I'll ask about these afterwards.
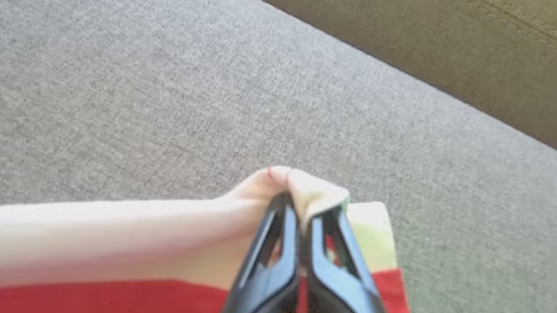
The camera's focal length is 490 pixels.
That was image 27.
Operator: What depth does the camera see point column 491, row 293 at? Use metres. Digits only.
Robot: 0.132
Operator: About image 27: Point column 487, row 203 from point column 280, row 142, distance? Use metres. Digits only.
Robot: 0.068
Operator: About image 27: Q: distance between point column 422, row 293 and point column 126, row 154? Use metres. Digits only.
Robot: 0.089
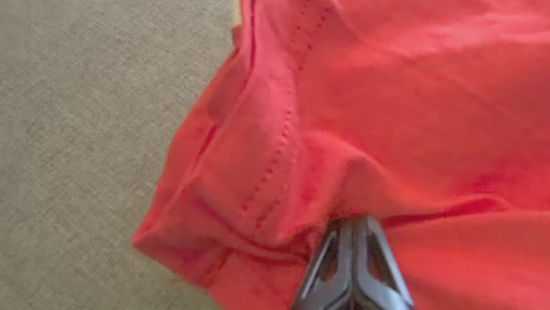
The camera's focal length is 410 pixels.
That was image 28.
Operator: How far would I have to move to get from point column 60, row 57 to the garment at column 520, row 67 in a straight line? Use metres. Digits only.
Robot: 0.165
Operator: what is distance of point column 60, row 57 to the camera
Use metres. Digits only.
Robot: 0.178
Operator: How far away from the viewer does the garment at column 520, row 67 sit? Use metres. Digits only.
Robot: 0.102
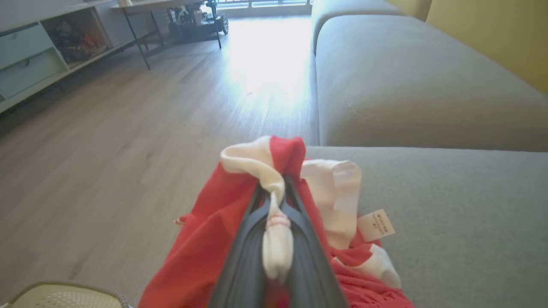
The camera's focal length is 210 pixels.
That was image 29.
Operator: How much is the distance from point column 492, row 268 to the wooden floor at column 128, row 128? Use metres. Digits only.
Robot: 1.449
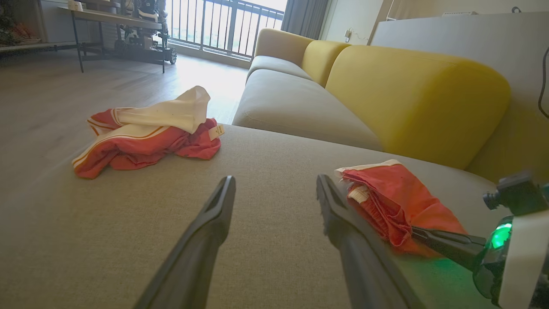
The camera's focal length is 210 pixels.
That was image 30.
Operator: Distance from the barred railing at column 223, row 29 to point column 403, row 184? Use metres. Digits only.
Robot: 4.157
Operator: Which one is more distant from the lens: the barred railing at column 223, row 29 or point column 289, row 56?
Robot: barred railing at column 223, row 29
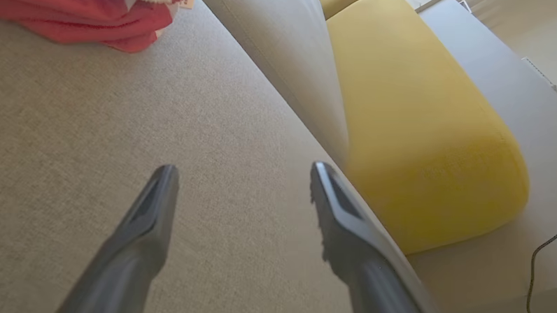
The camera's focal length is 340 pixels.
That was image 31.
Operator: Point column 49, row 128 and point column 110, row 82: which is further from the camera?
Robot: point column 110, row 82
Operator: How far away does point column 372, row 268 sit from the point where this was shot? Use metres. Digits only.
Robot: 0.074
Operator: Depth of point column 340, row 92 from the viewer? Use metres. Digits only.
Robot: 1.082
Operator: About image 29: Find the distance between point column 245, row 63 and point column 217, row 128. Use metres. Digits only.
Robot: 0.946
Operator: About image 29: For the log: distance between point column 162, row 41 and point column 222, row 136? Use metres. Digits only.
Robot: 2.067
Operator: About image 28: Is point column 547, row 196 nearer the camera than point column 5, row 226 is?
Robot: yes
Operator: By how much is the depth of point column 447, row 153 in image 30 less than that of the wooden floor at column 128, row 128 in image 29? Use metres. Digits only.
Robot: 0.400
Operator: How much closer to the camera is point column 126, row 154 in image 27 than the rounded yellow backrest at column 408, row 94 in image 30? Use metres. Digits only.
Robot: 0.643
